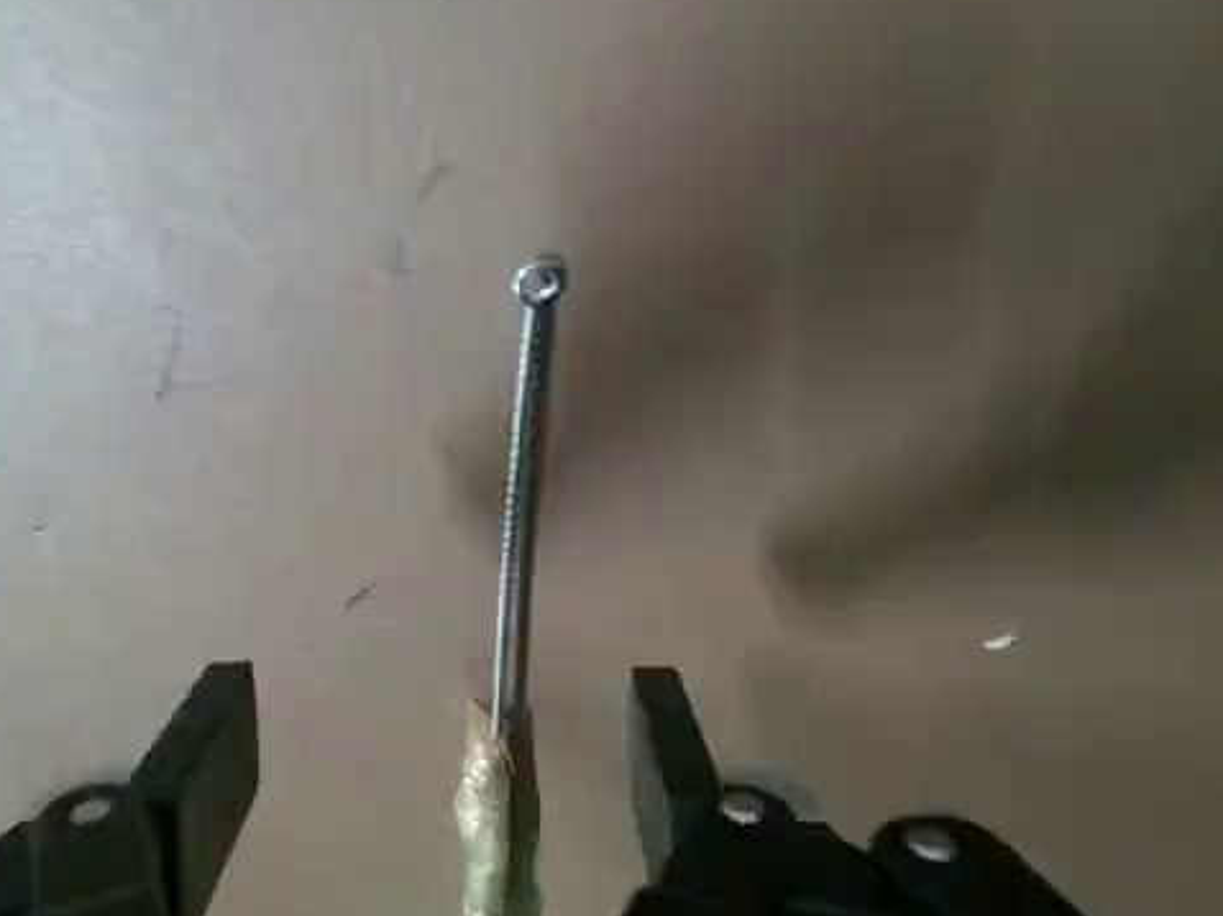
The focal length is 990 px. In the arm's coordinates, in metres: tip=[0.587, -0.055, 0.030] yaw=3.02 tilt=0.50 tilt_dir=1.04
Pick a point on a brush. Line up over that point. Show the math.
Brush: pixel (523, 507)
Going straight down, the gripper lands at: (488, 574)
Offset right in the picture: about 0.007 m
Offset up in the picture: about 0.018 m
Picture right, in the arm's axes = (cos(yaw), sin(yaw)) = (cos(3.02), sin(3.02)) = (-0.993, 0.121)
Picture up, in the arm's axes = (-sin(yaw), cos(yaw)) = (-0.121, -0.993)
Move = offset right * picture right + offset up * picture up = 0.007 * (-0.993, 0.121) + 0.018 * (-0.121, -0.993) = (-0.009, -0.017) m
Goal = tip + move = (0.587, -0.055) + (-0.009, -0.017) = (0.578, -0.072) m
Distance to move = sqrt((-0.009)^2 + (-0.017)^2) = 0.019 m
Lined up already (within 0.02 m)? 0.019 < 0.02, so yes
